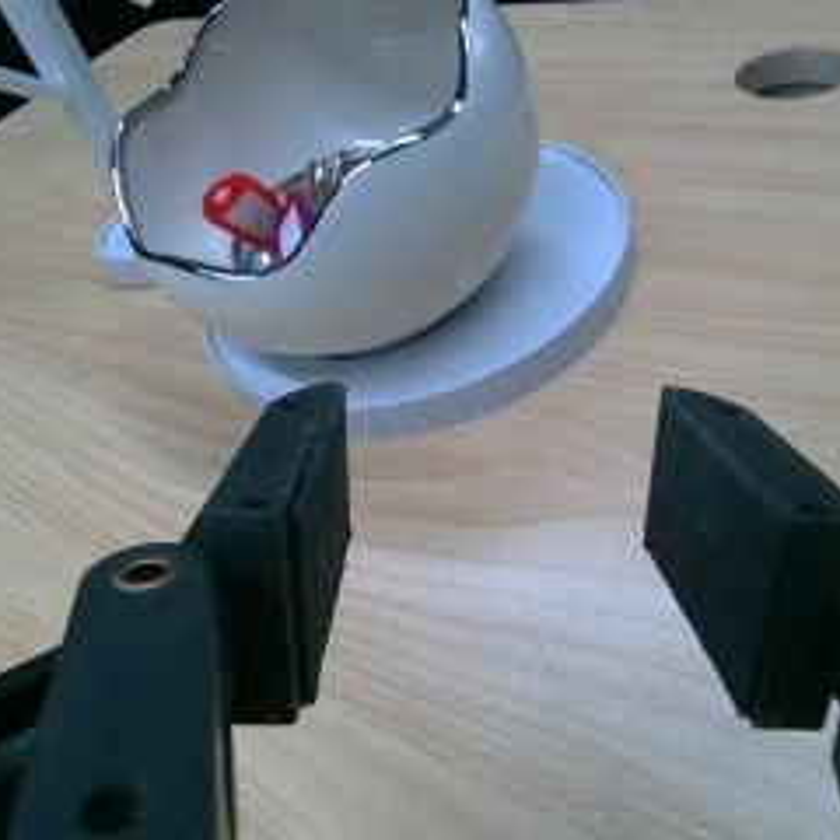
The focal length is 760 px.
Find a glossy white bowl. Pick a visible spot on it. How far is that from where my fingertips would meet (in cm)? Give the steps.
Where the fingertips would meet: pixel (499, 463), depth ≈ 11.2 cm
Glossy white bowl: pixel (386, 78), depth ≈ 28.3 cm
Ahead = object depth − fingertip depth = 28.3 − 11.2 = 17.1 cm
Right of the fingertips ≈ -2.9 cm
Down from the fingertips ≈ -13.3 cm
Straight-line distance = √(ahead² + right² + down²) = √(17.1² + (-2.9)² + (-13.3)²) = 21.9 cm
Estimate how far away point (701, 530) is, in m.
0.09
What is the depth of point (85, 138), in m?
0.32
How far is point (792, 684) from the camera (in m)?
0.08
